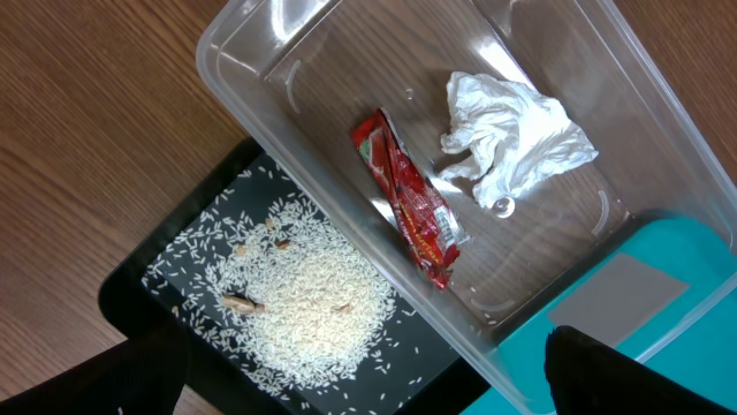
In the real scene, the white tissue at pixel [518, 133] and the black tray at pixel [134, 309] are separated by 317 mm, point to point.
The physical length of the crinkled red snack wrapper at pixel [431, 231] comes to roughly 131 mm.
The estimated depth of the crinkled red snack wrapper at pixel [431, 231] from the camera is 293 mm.
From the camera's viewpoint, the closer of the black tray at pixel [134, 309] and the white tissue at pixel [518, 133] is the white tissue.
